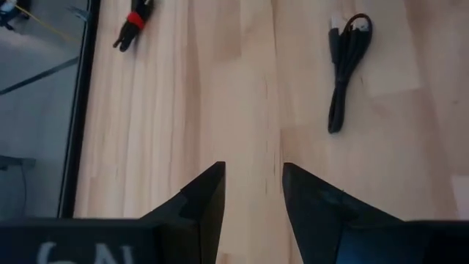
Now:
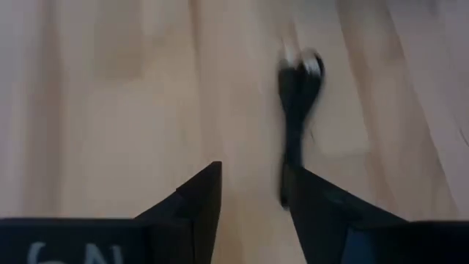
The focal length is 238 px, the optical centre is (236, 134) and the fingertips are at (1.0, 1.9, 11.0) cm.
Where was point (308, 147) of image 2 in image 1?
[357, 92]
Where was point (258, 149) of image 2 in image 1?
[317, 99]
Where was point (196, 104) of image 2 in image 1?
[274, 73]
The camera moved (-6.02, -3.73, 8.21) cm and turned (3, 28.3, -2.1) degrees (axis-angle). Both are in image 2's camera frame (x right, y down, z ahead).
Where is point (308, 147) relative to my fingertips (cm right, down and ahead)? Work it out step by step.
In image 1: (357, 92)
Lens distortion: small
Corrected for the turn = (357, 92) rotated by (-3, -28.3, 2.1) degrees = (231, 111)
Disparity in x = 231 - 308 = -77 px
Pixels from centre = 231 - 236 = -5 px
Depth = (focal length × move right - pixels from centre × move ahead) / disparity = (238 × (-6.02) - (-5) × 8.21) / (-77) = (-1432.76 - (-41.05)) / (-77) = -1391.71 / (-77) = 18.1 cm
Right of the camera = (x - centre x) × depth / focal length = (308 - 236) × 18.1 / 238 = 5.5 cm
Down from the camera = (y - centre y) × depth / focal length = (147 - 134) × 18.1 / 238 = 1.0 cm
Offset = (right, down, depth) - fingertips = (5.5, 1.0, 18.1) - (1.0, 1.9, 11.0) = (4.5, -0.9, 7.1) cm
Would the fingertips close on that exact spot? no
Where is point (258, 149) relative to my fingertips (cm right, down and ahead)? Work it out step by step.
In image 1: (317, 99)
Lens distortion: small
Corrected for the turn = (317, 99) rotated by (-3, -28.3, 2.1) degrees = (197, 114)
Disparity in x = 197 - 258 = -61 px
Pixels from centre = 197 - 236 = -39 px
Depth = (focal length × move right - pixels from centre × move ahead) / disparity = (238 × (-6.02) - (-39) × 8.21) / (-61) = (-1432.76 - (-320.19)) / (-61) = -1112.57 / (-61) = 18.2 cm
Right of the camera = (x - centre x) × depth / focal length = (258 - 236) × 18.2 / 238 = 1.7 cm
Down from the camera = (y - centre y) × depth / focal length = (149 - 134) × 18.2 / 238 = 1.1 cm
Offset = (right, down, depth) - fingertips = (1.7, 1.1, 18.2) - (1.0, 1.9, 11.0) = (0.7, -0.8, 7.2) cm
Would the fingertips close on that exact spot? no
